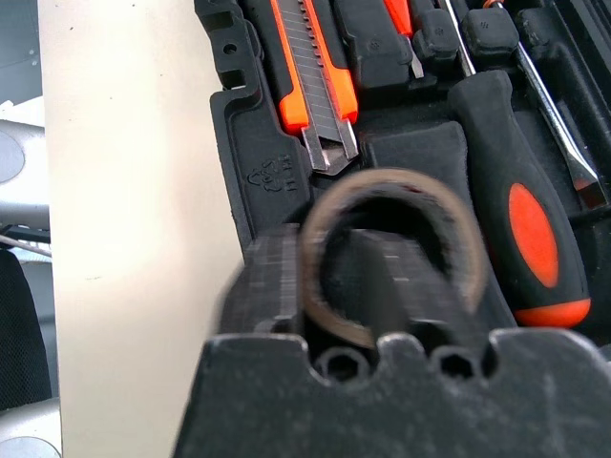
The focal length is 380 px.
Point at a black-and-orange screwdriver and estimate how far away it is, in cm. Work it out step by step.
Location: (308, 73)
Opposite edges: (275, 92), (347, 68)
Apparent span = √((347 − 275)² + (92 − 68)²) = 76 px
Physical span ≈ 2.9 cm
Distance = focal length × physical span / apparent span = 380 × 2.9 / 76 = 14.5 cm
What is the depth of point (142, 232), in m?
0.145
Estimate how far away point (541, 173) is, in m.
0.126
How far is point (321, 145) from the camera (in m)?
0.133
